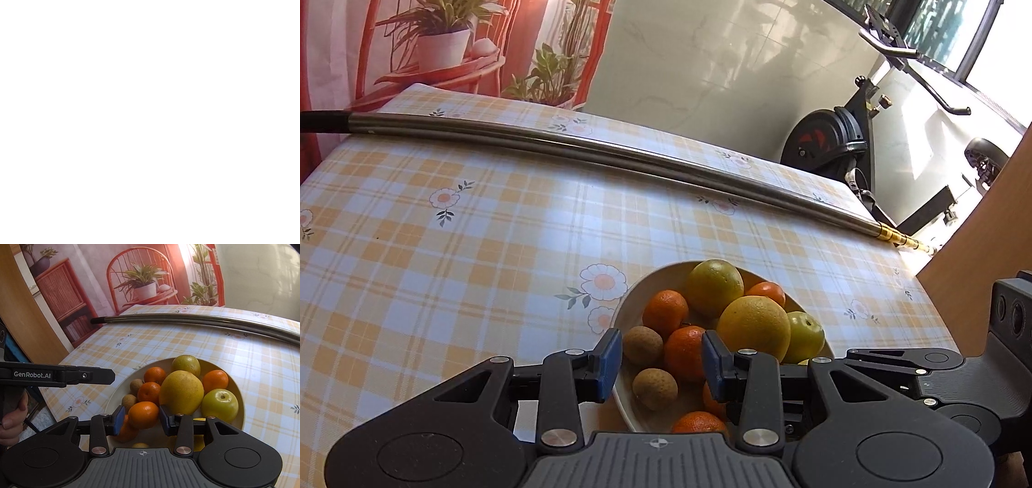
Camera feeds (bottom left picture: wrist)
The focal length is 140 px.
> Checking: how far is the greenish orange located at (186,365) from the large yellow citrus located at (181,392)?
5.7 centimeters
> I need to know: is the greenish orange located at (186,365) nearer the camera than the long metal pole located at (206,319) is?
yes
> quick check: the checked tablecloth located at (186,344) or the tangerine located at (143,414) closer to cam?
the tangerine
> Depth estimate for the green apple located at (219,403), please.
14.4 centimeters
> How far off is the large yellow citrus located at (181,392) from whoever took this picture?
15.7 centimeters
